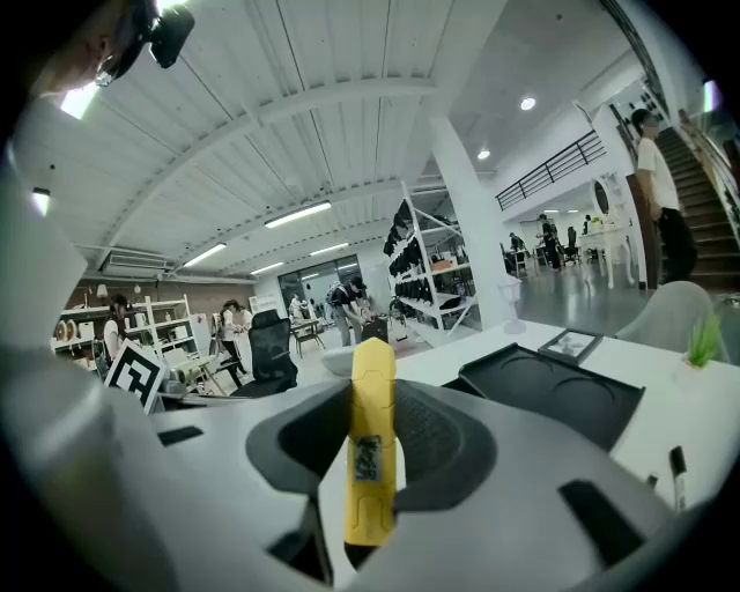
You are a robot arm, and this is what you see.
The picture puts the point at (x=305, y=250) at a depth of 15.1 ft.
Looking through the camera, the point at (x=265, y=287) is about 15.5 ft away.
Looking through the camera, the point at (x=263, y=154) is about 5.2 ft away.
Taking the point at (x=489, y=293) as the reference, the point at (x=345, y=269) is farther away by 10.8 ft.
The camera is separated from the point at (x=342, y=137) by 5.7 ft.
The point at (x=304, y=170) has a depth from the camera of 7.2 ft.
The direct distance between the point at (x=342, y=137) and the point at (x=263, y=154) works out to 3.4 ft.
